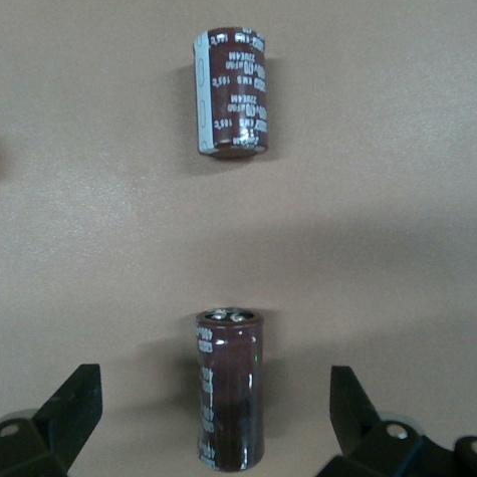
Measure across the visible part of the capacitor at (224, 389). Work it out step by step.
True span ≈ 2.7 cm
Opposite edges: (198, 389), (262, 389)
Span in the image = 262 − 198 = 64 px
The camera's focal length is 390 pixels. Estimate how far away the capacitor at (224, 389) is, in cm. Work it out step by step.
Distance from the camera = focal length × true span / span in the image = 390 × 2.7 / 64 = 16.5 cm
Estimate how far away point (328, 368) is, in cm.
18.5
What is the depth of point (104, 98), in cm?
17.8
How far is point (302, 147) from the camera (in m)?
0.18
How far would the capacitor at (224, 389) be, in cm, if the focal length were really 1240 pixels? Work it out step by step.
Distance from the camera = focal length × true span / span in the image = 1240 × 2.7 / 64 = 52.3 cm
